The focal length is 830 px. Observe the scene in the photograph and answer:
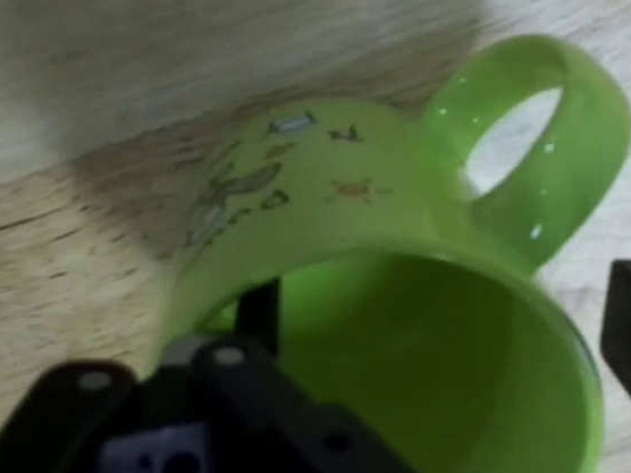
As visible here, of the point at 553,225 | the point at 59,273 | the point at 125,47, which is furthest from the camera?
the point at 59,273

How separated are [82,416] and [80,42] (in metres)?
0.133

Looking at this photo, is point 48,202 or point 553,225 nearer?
point 553,225

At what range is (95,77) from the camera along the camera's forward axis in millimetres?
216

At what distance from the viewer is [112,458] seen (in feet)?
0.357

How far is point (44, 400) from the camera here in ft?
0.359

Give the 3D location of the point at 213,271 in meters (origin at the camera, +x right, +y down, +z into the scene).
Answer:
(-0.018, 0.006, 0.149)

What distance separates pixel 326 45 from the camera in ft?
0.709

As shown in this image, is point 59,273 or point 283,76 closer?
point 283,76

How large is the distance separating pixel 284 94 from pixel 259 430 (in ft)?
0.446

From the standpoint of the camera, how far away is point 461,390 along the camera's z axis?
0.665 feet

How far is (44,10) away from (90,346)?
0.100 m

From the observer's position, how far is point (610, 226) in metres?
0.243

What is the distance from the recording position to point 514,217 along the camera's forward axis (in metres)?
0.155

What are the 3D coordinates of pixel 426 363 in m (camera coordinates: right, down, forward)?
(0.028, 0.033, 0.217)

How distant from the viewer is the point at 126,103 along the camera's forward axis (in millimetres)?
220

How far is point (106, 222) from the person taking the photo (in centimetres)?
23.4

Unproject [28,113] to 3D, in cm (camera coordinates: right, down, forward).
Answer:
(-7.6, -3.3, 21.9)

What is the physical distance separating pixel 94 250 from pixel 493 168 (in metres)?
0.115

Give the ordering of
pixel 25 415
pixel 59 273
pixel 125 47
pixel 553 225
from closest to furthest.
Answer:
1. pixel 25 415
2. pixel 553 225
3. pixel 125 47
4. pixel 59 273

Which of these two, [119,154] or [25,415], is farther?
[119,154]

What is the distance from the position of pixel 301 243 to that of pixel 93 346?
13.0 centimetres

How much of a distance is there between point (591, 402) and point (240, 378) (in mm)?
72
